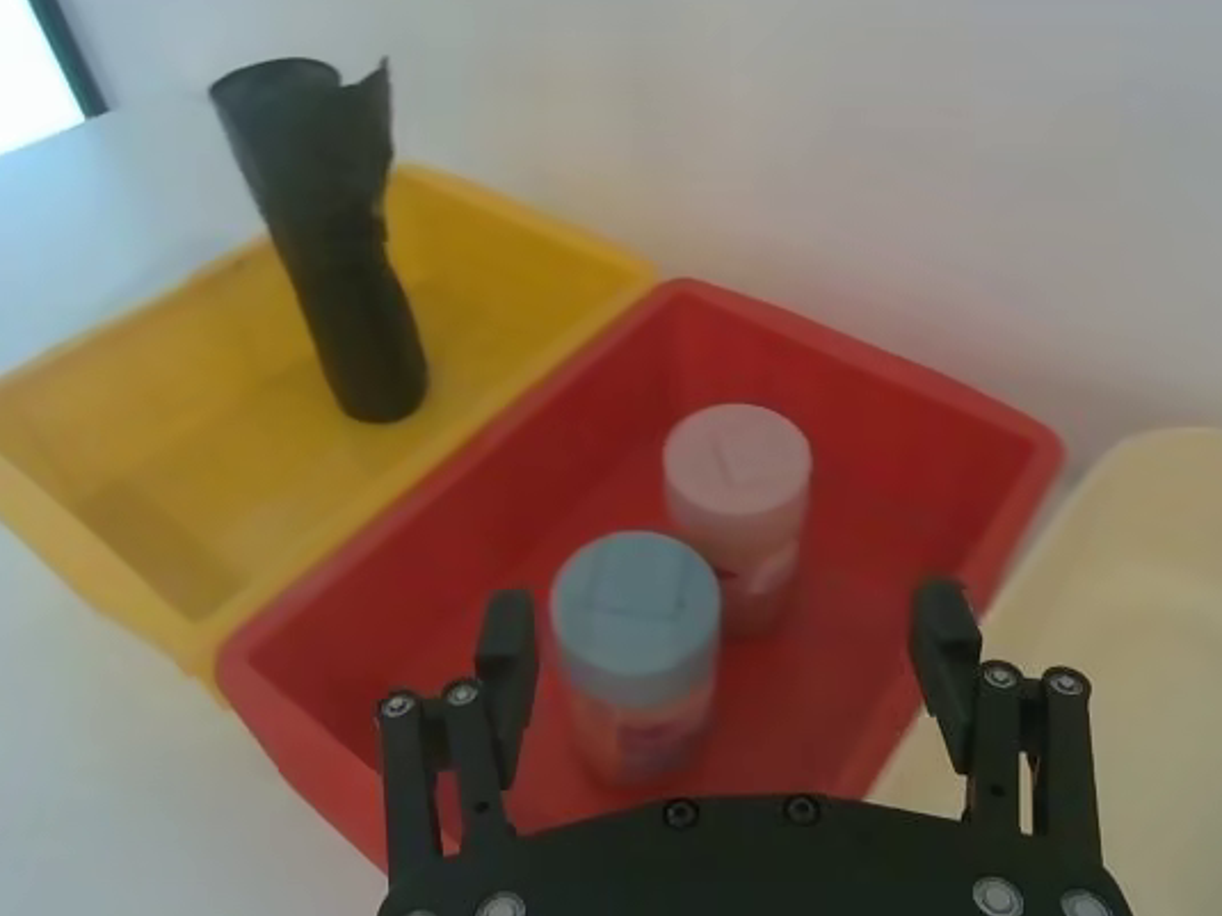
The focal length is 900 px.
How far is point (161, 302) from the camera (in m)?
0.413
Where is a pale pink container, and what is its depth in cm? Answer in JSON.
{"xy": [738, 462], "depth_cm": 31.1}
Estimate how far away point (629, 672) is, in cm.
25.3
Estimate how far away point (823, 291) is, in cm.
46.0
